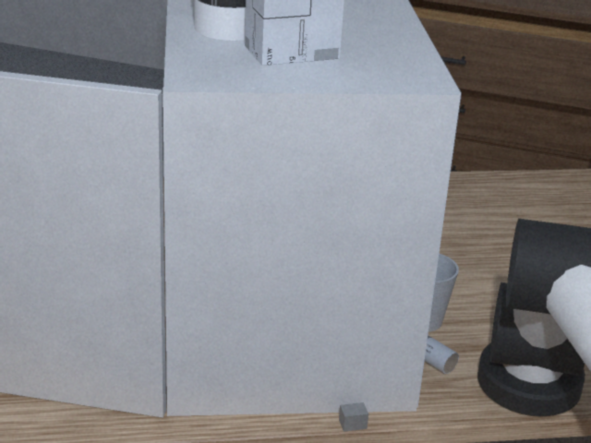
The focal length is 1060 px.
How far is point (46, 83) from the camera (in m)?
1.133
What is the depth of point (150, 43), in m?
4.193
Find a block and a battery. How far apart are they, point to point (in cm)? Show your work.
Block: at (353, 416), depth ≈ 132.3 cm
Battery: at (440, 355), depth ≈ 143.3 cm
Offset in the image plane ≈ 13.9 cm
Depth offset = 143.3 − 132.3 = 11.0 cm
Distance = √(offset in the image plane² + depth offset²) = √(13.9² + 11.0²) = 17.7 cm
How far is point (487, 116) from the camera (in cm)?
256.6
